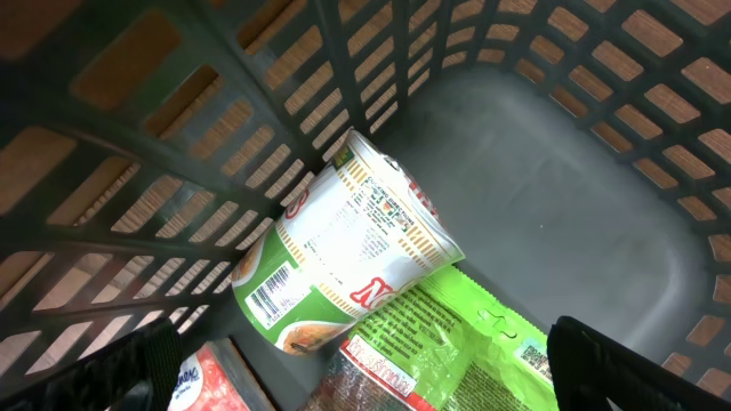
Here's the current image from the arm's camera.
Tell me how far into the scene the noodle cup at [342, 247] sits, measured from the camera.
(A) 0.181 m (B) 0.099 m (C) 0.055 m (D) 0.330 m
A
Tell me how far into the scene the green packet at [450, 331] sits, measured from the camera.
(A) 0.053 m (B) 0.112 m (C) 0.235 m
C
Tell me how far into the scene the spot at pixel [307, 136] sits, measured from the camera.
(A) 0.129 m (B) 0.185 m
B
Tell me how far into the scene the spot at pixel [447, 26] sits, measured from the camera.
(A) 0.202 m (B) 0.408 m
A
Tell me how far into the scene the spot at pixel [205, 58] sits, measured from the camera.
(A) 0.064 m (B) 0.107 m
B
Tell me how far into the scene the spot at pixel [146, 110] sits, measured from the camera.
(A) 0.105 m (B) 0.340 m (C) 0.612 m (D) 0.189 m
A
